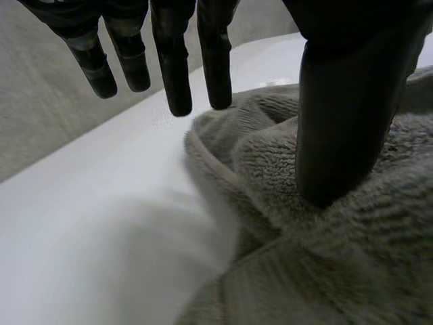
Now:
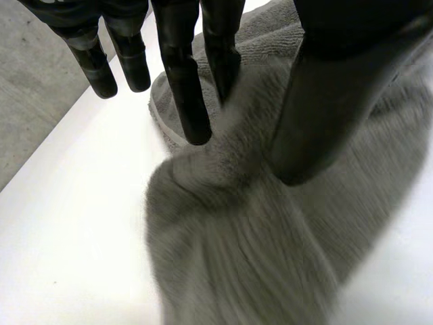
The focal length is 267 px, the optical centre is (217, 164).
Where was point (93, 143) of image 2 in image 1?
[120, 169]
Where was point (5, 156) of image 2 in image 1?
[1, 156]
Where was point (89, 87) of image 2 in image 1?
[125, 111]
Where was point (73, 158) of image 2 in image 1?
[86, 181]
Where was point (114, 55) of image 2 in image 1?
[160, 89]
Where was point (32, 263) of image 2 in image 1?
out of view
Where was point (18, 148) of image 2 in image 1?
[21, 152]
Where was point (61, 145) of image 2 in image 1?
[74, 162]
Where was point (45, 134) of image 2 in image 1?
[58, 146]
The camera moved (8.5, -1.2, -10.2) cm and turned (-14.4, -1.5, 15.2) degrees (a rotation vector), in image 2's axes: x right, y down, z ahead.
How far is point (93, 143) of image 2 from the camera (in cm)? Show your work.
In image 1: (120, 169)
Lens distortion: small
With the camera's turn undone = (120, 169) rotated by (14.4, 1.5, -15.2) degrees = (122, 127)
Disparity in x = 122 - 93 = 29 px
Pixels from centre = 122 - 217 = -95 px
Depth = (focal length * move right - pixels from centre * move ahead) / disparity = (267 * 8.5 - (-95) * (-10.2)) / 29 = (2269.5 - 969) / 29 = 1300.5 / 29 = 44.8 cm
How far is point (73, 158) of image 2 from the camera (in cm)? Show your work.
In image 1: (86, 181)
Lens distortion: small
With the camera's turn undone = (86, 181) rotated by (14.4, 1.5, -15.2) degrees = (95, 147)
Disparity in x = 95 - 73 = 22 px
Pixels from centre = 95 - 217 = -122 px
Depth = (focal length * move right - pixels from centre * move ahead) / disparity = (267 * 8.5 - (-122) * (-10.2)) / 22 = (2269.5 - 1244.4) / 22 = 1025.1 / 22 = 46.6 cm
